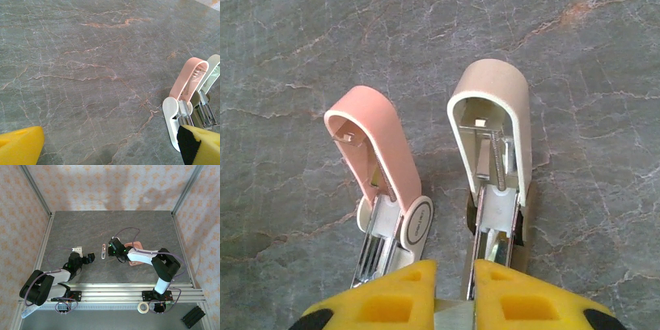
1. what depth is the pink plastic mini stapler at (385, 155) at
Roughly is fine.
Depth: 12 cm.
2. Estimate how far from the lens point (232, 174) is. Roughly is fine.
It's roughly 22 cm from the lens.
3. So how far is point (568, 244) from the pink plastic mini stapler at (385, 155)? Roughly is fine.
Roughly 9 cm in a straight line.
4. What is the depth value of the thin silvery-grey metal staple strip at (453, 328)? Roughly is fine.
Its depth is about 10 cm.
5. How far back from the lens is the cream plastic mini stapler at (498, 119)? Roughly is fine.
9 cm or so.
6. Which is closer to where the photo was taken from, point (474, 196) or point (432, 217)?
point (474, 196)
